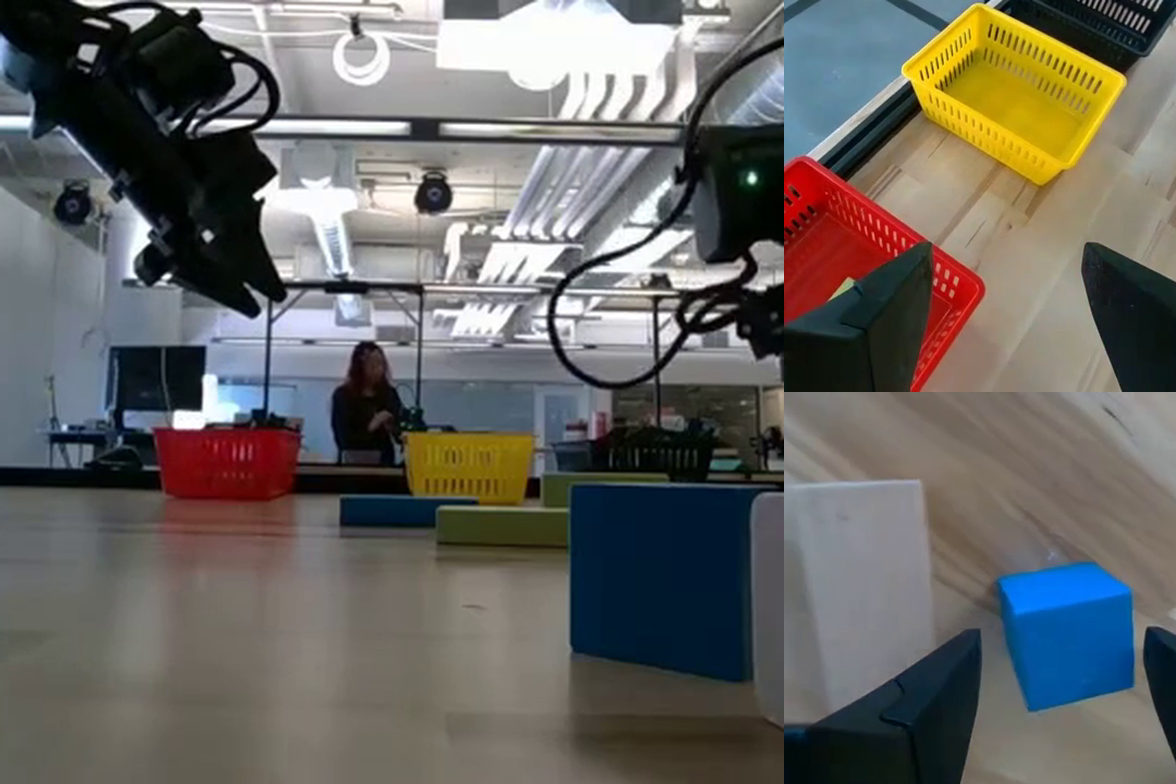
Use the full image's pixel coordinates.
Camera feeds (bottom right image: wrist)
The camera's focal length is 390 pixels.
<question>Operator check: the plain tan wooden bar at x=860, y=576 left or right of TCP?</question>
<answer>Left</answer>
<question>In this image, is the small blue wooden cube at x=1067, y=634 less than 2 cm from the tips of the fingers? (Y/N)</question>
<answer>Y</answer>
